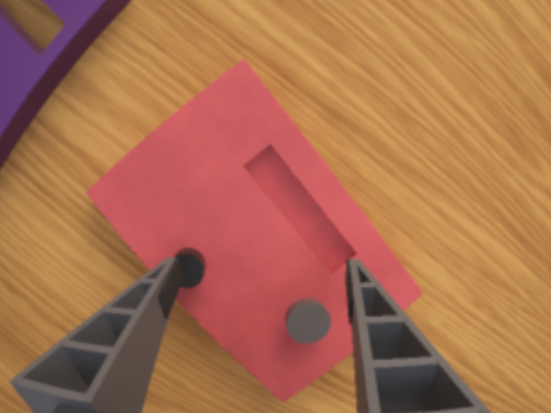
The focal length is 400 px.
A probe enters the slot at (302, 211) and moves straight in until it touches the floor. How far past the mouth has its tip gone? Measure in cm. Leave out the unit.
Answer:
0.6
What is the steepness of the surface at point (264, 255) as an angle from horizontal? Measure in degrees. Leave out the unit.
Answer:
0
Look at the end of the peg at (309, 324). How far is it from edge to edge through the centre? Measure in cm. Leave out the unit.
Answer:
2.1
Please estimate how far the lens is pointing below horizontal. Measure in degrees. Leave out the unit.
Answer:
80
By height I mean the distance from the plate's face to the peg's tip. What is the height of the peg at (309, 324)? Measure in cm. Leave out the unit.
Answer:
0.7
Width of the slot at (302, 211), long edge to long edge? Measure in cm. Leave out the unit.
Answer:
1.5
